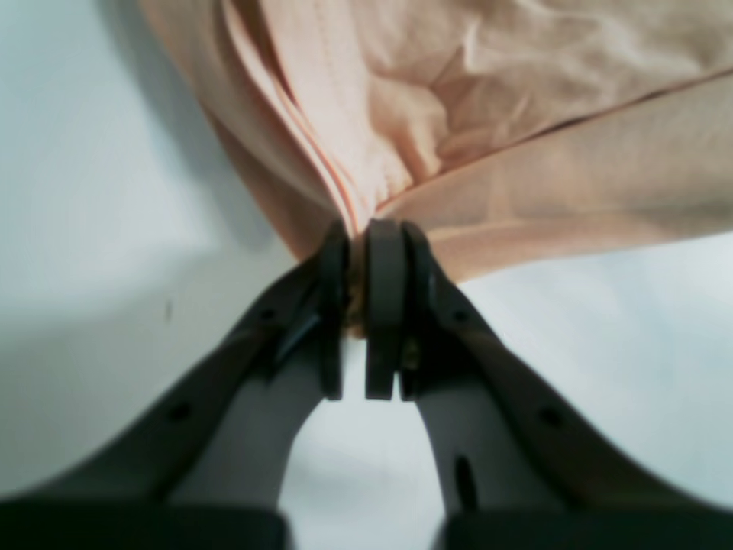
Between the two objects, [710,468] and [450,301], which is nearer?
[450,301]

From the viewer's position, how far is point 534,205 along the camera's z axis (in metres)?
0.12

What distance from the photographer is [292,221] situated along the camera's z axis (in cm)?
11.7

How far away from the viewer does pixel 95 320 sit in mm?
126

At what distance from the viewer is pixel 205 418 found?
60mm

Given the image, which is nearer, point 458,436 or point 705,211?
point 458,436

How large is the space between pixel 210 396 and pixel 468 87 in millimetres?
102

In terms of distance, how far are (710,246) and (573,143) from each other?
5.0 centimetres

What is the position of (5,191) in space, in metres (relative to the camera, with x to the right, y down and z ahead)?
(-0.112, -0.026, 0.128)

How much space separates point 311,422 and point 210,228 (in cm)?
6.4

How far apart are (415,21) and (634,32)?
6.1 centimetres

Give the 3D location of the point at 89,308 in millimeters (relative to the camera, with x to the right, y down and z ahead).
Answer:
(-85, 10, 126)

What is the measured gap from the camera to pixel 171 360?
0.409 ft

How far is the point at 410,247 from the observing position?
0.327ft

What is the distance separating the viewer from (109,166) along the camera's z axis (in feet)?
0.41

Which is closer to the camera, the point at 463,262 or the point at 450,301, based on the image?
the point at 450,301

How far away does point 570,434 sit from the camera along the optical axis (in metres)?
0.06

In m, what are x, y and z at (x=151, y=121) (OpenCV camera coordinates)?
(-0.064, -0.045, 0.123)

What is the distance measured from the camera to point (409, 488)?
0.400ft

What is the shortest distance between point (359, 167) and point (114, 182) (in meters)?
0.07

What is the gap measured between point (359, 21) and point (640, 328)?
119 mm
